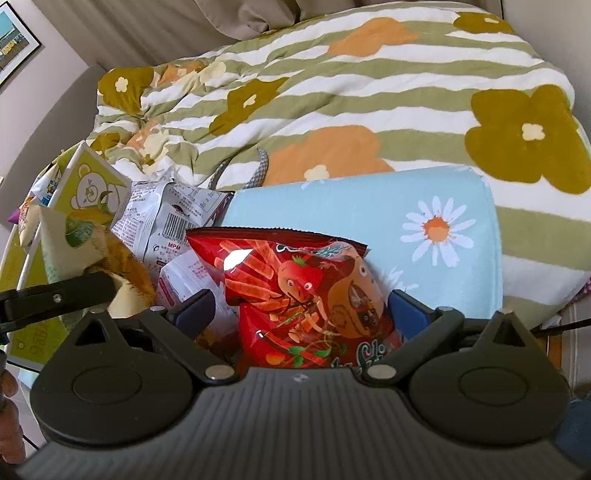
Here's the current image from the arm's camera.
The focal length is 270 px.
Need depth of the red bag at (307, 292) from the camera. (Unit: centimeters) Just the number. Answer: 10.7
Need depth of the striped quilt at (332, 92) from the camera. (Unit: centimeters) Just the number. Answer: 58.0
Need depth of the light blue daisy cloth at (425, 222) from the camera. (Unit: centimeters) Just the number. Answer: 18.3
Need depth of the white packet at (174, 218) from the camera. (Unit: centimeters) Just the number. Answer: 22.1
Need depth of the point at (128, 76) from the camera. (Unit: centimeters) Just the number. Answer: 92.4
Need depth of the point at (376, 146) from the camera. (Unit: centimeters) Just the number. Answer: 47.5
